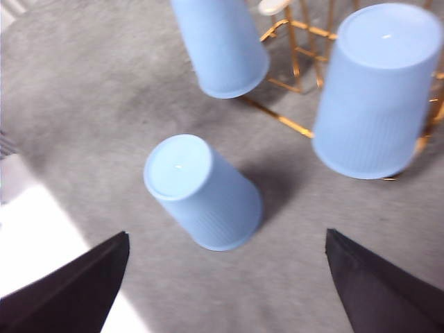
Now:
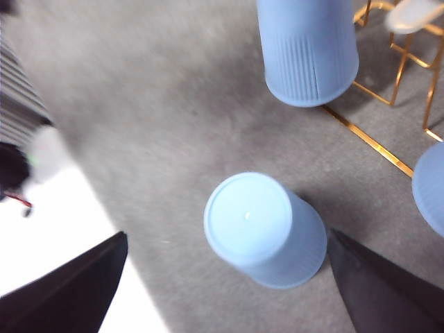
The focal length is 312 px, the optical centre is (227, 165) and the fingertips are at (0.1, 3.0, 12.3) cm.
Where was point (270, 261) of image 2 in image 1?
[196, 196]
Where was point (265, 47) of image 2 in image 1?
[190, 50]
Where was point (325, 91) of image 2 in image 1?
[243, 82]
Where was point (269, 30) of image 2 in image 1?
[190, 30]
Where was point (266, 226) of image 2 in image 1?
[193, 170]
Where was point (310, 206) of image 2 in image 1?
[245, 177]
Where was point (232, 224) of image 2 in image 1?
[167, 174]
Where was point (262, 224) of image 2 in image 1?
[189, 170]
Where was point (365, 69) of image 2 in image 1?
[279, 70]
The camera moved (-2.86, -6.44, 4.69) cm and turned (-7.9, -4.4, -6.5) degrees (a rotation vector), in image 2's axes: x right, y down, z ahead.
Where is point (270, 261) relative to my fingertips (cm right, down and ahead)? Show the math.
Same point in image 1: (196, 196)
Lens distortion: small
Corrected for the turn = (196, 196) rotated by (7.9, 4.4, 6.5) degrees = (219, 151)
Shift in y = 151 − 261 = -110 px
Pixels from centre = 151 − 165 = -14 px
Depth = (focal length × move down − pixels from centre × move ahead) / shift = (312 × (-6.44) − (-14) × 4.69) / (-110) = (-2009.28 − (-65.66)) / (-110) = -1943.62 / (-110) = 17.7 cm
Right of the camera = (x − centre x) × depth / focal length = (270 − 227) × 17.7 / 312 = 2.4 cm
Down from the camera = (y − centre y) × depth / focal length = (261 − 165) × 17.7 / 312 = 5.4 cm
From the fingertips = (right, down, depth) − fingertips = (2.4, 5.4, 17.7) − (0.1, 3.0, 12.3) = (2.3, 2.4, 5.4) cm
Between the fingers? no
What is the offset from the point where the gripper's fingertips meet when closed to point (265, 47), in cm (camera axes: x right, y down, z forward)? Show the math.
Same point in image 1: (190, 50)
Lens distortion: small
Corrected for the turn = (190, 50) rotated by (7.9, 4.4, 6.5) degrees = (229, -3)
Shift in y = -3 − 47 = -50 px
Pixels from centre = -3 − 165 = -168 px
Depth = (focal length × move down − pixels from centre × move ahead) / shift = (312 × (-6.44) − (-168) × 4.69) / (-50) = (-2009.28 − (-787.92)) / (-50) = -1221.36 / (-50) = 24.4 cm
Right of the camera = (x − centre x) × depth / focal length = (265 − 227) × 24.4 / 312 = 3.0 cm
Down from the camera = (y − centre y) × depth / focal length = (47 − 165) × 24.4 / 312 = -9.2 cm
From the fingertips = (right, down, depth) − fingertips = (3.0, -9.2, 24.4) − (0.1, 3.0, 12.3) = (2.9, -12.2, 12.1) cm
Between the fingers? no
